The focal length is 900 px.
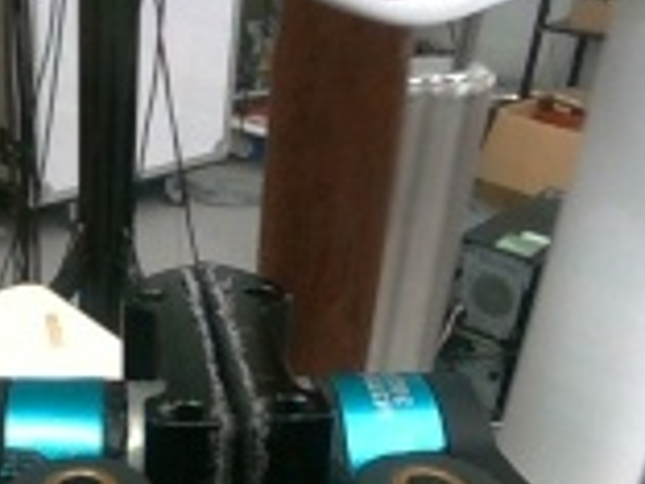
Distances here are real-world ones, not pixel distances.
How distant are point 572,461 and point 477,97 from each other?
5.9 centimetres

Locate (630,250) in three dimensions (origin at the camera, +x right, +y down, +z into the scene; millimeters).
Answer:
(36, 1, 121)

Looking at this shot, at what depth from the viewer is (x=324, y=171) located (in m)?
0.131

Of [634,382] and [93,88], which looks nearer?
[634,382]

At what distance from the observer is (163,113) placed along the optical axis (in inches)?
106.22

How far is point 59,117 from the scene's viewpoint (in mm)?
2217

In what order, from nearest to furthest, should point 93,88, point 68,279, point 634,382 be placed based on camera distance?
point 634,382, point 93,88, point 68,279

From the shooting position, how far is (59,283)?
5.578ft

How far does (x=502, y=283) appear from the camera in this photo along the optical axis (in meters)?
1.809

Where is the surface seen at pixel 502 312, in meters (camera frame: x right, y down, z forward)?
(0.325, 0.137, 1.825)

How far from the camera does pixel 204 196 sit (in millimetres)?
2930

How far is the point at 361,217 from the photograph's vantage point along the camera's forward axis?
0.136 metres

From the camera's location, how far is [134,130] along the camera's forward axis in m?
1.633

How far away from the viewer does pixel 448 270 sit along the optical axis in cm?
17.1

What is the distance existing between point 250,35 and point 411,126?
336.9 cm

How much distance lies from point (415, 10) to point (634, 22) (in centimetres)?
2.4

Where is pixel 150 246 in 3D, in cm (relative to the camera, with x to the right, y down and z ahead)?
(-49.5, 1.0, 256.7)

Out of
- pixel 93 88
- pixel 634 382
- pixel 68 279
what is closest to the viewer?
pixel 634 382

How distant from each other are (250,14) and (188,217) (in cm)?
100.2

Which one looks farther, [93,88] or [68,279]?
[68,279]

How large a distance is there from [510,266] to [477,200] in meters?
1.257
